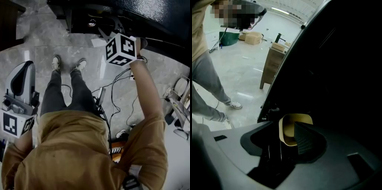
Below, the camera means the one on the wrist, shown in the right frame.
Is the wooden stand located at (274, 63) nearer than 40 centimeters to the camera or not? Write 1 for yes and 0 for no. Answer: 0
